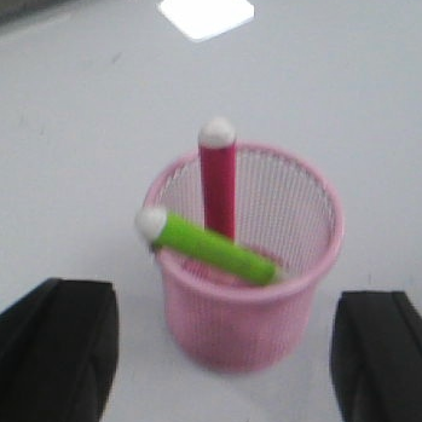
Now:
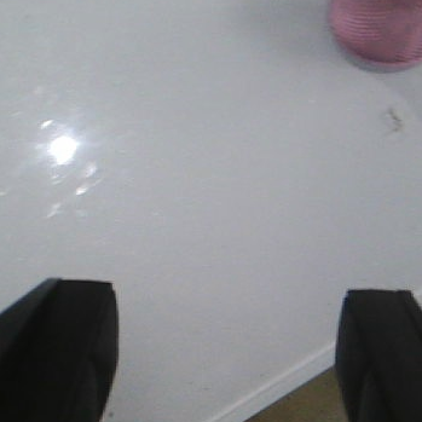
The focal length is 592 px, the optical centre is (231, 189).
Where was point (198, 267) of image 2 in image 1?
out of view
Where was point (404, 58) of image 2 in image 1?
[255, 362]
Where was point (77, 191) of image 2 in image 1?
out of view
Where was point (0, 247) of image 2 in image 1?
out of view
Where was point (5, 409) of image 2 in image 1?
on the gripper
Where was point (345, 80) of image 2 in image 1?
[193, 390]
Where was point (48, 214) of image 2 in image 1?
out of view
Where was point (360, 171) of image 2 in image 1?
out of view
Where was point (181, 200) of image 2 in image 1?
out of view
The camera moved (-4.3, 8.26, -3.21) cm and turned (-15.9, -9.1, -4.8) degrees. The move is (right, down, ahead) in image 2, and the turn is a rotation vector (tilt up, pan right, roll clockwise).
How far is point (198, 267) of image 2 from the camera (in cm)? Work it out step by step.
Same point in image 1: out of view, so can't triangulate
Estimated depth ≈ 32.9 cm
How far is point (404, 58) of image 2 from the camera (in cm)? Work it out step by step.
Same point in image 1: (255, 362)
Lens distortion: small
With the camera's turn undone = (255, 362) rotated by (15.9, 9.1, 4.8) degrees = (341, 200)
Disparity in y = 200 − 58 = 142 px
Pixels from centre = 200 − 189 = 11 px
Depth = (focal length × move down − pixels from centre × move ahead) / disparity = (592 × 8.26 − 11 × (-3.21)) / 142 = (4889.92 − (-35.31)) / 142 = 4925.23 / 142 = 34.7 cm
